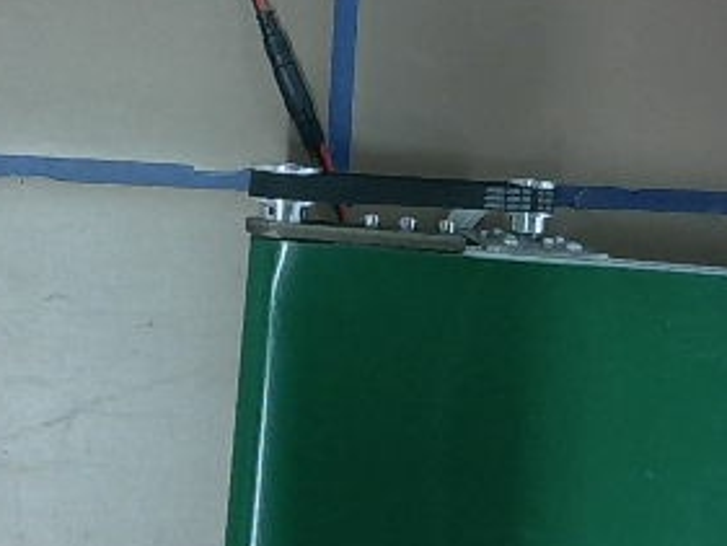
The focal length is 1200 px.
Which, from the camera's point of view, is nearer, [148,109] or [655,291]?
[655,291]

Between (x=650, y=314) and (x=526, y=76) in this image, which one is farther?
(x=526, y=76)

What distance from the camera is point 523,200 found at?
0.476m

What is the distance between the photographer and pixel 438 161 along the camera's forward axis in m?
0.516

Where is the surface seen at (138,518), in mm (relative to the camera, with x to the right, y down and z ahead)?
(-99, 107, 528)

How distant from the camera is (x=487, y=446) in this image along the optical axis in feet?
1.504

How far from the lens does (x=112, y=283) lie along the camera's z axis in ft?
1.679

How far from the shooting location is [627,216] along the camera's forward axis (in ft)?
1.730

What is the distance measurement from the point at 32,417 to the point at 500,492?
0.203 metres

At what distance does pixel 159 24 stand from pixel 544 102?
0.168 metres

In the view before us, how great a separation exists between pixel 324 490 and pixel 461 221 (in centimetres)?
12.2

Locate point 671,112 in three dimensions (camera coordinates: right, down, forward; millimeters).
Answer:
(133, -70, 522)

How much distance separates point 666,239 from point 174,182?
0.705 ft

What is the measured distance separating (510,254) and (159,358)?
0.539 ft

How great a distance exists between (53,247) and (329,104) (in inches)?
5.23

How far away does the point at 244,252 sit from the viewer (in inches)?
20.27

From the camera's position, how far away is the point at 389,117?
51.1 centimetres

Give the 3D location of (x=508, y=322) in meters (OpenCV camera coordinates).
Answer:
(0.054, 0.018, 0.453)

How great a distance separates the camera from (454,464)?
458 millimetres

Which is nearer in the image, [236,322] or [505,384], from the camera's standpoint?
[505,384]

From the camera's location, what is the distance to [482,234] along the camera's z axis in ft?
1.597
